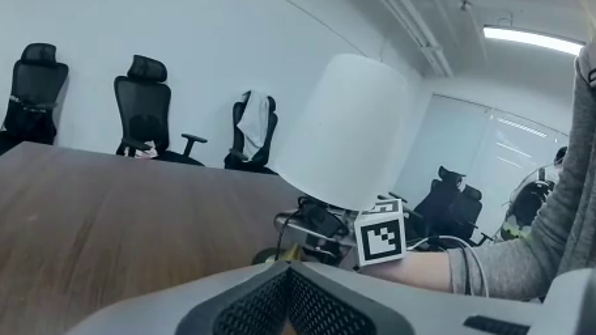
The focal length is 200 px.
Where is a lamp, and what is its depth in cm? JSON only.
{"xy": [345, 135], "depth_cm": 21.0}
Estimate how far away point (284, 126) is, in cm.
212.7
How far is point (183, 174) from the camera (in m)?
0.618
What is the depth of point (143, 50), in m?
1.275
